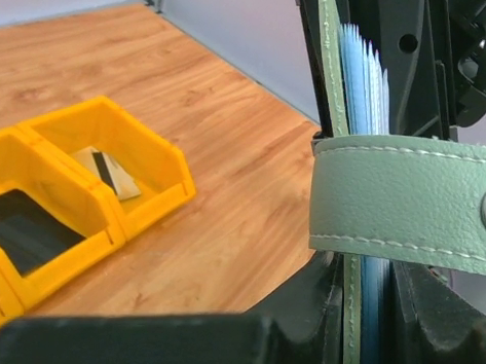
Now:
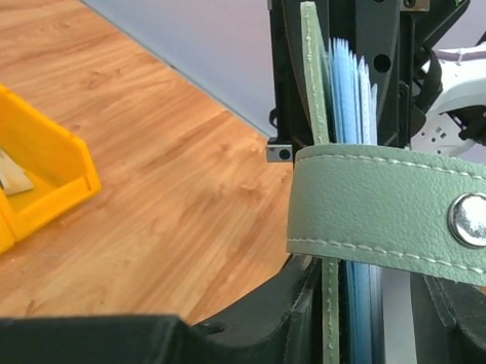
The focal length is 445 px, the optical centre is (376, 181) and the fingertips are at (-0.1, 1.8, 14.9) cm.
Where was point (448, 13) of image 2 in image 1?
out of view
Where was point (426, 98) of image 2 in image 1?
[485, 80]
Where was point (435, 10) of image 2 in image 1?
out of view
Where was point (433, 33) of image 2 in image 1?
[484, 6]
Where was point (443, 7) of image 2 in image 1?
out of view
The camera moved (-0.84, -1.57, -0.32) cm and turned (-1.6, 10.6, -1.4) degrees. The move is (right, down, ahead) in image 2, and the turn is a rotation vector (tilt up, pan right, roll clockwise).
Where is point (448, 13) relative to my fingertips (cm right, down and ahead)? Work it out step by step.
Same point in image 1: out of view, so can't triangulate
Depth ≈ 29.4 cm
Right of the camera = (x - centre x) · depth / focal length = (448 - 376) · 29.4 / 445 = 4.8 cm
Down from the camera = (y - centre y) · depth / focal length = (13 - 181) · 29.4 / 445 = -11.1 cm
Offset = (right, down, depth) - fingertips = (4.8, -11.1, 29.4) - (-0.1, 1.8, 14.9) = (4.9, -12.9, 14.5) cm
Between the fingers? no
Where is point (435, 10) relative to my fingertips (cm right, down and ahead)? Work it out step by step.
Same point in image 1: out of view, so can't triangulate
Depth ≈ 28.7 cm
Right of the camera = (x - centre x) · depth / focal length = (435 - 376) · 28.7 / 445 = 3.8 cm
Down from the camera = (y - centre y) · depth / focal length = (10 - 181) · 28.7 / 445 = -11.0 cm
Offset = (right, down, depth) - fingertips = (3.8, -11.0, 28.7) - (-0.1, 1.8, 14.9) = (3.9, -12.8, 13.8) cm
Between the fingers? no
